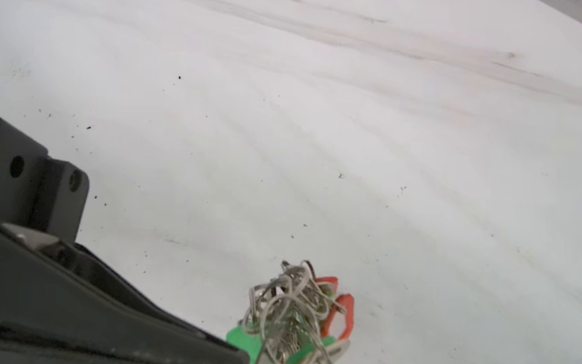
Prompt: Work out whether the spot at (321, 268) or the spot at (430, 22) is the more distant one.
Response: The spot at (430, 22).

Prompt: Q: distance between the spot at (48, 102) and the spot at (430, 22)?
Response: 38.8 cm.

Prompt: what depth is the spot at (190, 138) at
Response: 40.8 cm.

